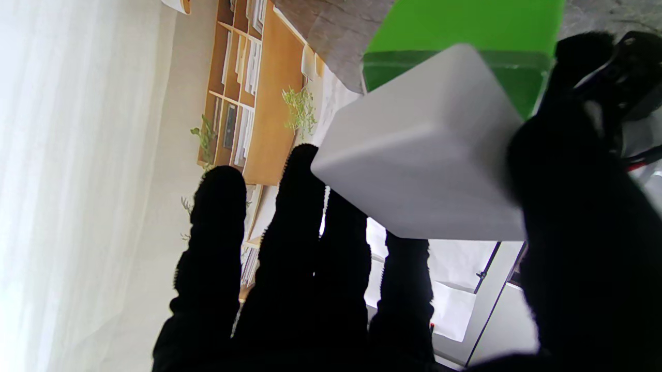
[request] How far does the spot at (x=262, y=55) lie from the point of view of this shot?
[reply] Looks like 54.3 centimetres.
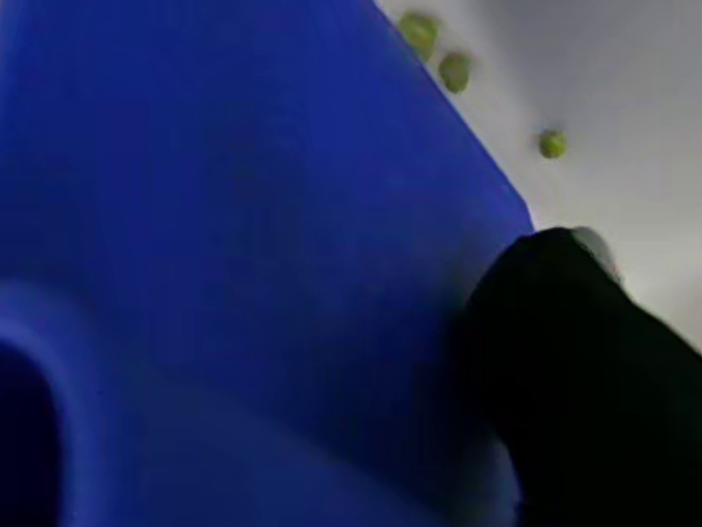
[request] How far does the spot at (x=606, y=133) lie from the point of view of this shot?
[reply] Looks like 15.7 centimetres.
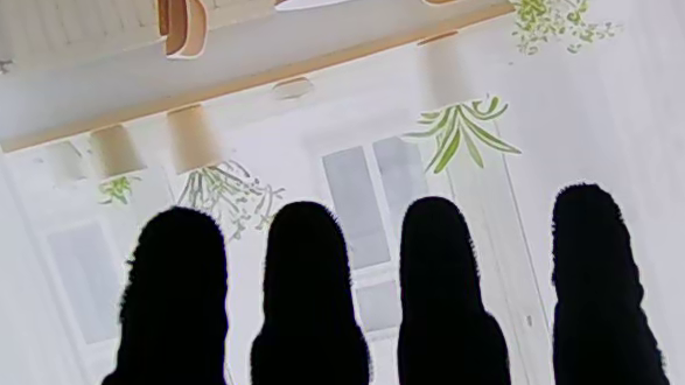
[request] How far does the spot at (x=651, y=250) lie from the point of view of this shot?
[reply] Looks like 44.5 centimetres.
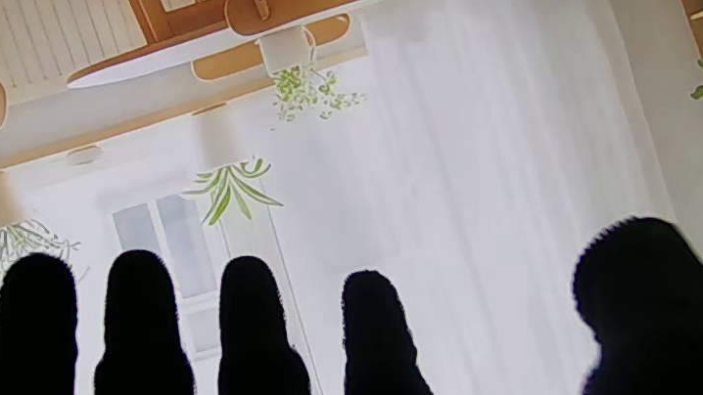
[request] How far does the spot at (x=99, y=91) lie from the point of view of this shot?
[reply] Looks like 45.8 centimetres.
